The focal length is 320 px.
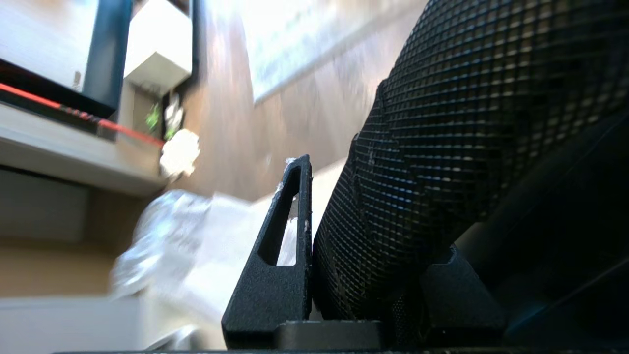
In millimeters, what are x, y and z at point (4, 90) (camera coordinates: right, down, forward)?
(-1809, -516, 1835)

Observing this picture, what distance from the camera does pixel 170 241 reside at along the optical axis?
68.1 cm

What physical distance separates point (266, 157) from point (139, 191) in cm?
123.5

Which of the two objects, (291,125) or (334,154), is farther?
(291,125)

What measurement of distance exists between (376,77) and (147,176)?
180.6cm

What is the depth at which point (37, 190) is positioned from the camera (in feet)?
8.026

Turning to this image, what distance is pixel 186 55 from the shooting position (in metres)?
2.626

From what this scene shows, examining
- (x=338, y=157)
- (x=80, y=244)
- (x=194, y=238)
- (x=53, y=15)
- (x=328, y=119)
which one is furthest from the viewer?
(x=80, y=244)

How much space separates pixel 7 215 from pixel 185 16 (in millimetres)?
2096

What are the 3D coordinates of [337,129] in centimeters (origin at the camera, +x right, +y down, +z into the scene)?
(12.7, -27.1, 171.1)

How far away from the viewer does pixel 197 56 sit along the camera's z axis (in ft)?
9.142

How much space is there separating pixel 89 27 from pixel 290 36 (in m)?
1.606

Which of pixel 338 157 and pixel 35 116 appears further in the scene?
pixel 35 116

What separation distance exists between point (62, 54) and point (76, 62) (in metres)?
0.087

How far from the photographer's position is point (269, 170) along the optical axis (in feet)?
6.337

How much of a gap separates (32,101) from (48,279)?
3.870ft

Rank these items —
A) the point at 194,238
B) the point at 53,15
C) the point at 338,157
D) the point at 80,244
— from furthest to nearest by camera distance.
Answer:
the point at 80,244 → the point at 53,15 → the point at 338,157 → the point at 194,238

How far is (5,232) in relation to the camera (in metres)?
2.296

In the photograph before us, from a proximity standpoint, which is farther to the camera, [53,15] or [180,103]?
[180,103]

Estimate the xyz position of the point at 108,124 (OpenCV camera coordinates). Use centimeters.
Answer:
(-147.1, -39.2, 224.5)

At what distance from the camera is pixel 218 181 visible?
2.191 metres

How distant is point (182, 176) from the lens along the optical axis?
97.32 inches

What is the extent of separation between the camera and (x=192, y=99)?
104.91 inches
